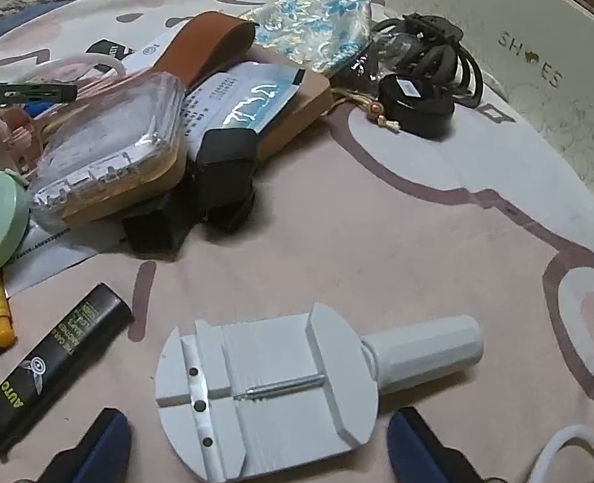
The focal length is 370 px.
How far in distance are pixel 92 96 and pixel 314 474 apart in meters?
0.189

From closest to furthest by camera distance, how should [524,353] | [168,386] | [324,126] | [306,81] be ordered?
[168,386], [524,353], [306,81], [324,126]

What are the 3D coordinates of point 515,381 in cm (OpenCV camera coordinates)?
(8.8, 5.0, 12.1)

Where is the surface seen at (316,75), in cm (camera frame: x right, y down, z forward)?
(1.2, -8.5, 17.7)

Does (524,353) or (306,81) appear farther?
(306,81)

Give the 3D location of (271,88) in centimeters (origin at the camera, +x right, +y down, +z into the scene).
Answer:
(-1.0, -7.3, 16.6)

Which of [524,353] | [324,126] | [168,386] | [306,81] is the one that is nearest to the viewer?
[168,386]

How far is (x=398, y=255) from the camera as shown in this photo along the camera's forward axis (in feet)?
0.492

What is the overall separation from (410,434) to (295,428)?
0.033 metres

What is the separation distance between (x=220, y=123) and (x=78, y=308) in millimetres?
98

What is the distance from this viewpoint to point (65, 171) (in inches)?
4.99

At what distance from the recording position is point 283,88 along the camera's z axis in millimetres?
165

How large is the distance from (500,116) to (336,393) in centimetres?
24.6

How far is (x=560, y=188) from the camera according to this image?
0.661ft

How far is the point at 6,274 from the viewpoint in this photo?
126 mm

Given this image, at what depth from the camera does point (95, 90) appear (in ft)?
0.518

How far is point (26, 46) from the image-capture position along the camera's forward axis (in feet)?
0.816

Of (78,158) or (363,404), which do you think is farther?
(78,158)

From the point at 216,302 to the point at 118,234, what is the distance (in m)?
0.055

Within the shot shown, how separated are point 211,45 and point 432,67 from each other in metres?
0.144

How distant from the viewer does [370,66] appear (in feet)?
0.671

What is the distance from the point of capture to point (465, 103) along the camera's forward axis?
23.9 centimetres
